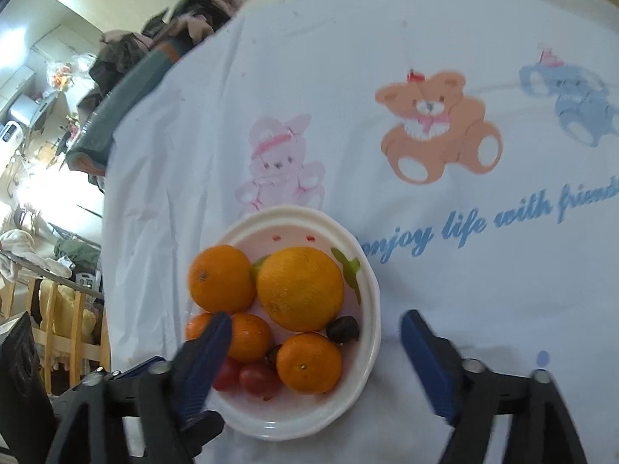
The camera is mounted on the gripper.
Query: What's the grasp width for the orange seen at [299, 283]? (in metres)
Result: 0.058 m
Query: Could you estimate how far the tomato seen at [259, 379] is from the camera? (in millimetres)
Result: 182 mm
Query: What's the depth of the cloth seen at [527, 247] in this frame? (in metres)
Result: 0.131 m
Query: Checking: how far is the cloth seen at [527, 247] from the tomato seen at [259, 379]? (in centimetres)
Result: 21.5 cm
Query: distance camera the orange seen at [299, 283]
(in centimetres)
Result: 16.0 cm
